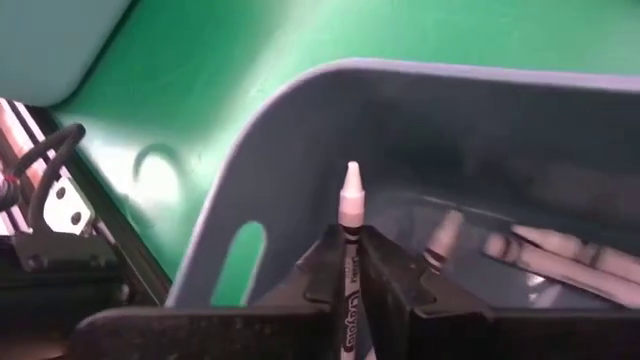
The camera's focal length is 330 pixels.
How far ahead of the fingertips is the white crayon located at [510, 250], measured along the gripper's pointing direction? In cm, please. 1.3
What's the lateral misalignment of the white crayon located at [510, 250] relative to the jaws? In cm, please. right 6.3
